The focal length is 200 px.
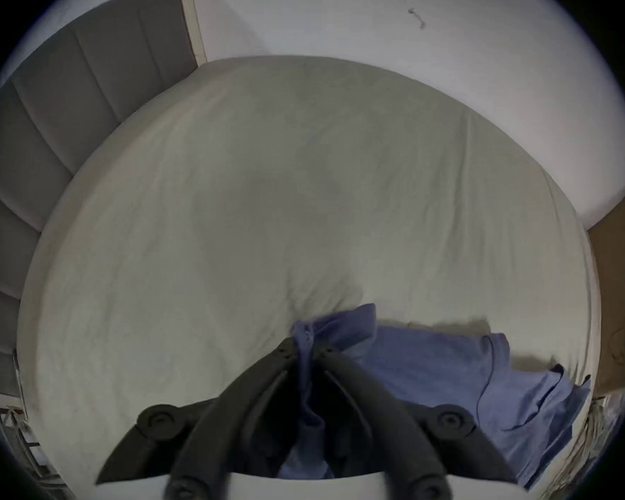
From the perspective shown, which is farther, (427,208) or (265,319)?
(427,208)

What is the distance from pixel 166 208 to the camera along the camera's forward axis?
144mm

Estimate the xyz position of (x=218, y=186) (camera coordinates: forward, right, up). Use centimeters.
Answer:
(15.3, -8.0, 5.5)

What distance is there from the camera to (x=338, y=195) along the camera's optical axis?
0.153m

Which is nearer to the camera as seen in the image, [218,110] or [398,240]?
[398,240]

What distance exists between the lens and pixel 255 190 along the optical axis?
0.499ft

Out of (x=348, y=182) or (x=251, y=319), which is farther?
(x=348, y=182)

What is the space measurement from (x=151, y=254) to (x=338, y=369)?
0.518 feet

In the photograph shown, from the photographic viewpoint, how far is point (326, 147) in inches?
6.93

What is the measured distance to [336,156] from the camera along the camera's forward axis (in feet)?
0.562

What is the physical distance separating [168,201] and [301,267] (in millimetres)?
136

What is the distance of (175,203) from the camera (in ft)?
0.480

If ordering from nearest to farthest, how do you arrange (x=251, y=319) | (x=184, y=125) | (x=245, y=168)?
(x=251, y=319) < (x=245, y=168) < (x=184, y=125)

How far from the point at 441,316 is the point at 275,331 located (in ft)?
0.372

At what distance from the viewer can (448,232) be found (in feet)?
0.477

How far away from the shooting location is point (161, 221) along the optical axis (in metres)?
0.139

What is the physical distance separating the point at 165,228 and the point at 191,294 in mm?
64

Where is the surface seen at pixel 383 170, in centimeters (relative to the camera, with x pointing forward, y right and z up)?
(16.7, 6.5, 7.2)

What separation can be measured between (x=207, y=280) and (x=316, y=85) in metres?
0.312

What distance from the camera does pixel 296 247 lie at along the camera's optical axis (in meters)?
0.134

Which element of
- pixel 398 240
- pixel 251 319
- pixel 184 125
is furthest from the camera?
pixel 184 125

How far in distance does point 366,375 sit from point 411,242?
104 millimetres

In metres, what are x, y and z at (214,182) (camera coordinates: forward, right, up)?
(0.156, -0.085, 0.060)
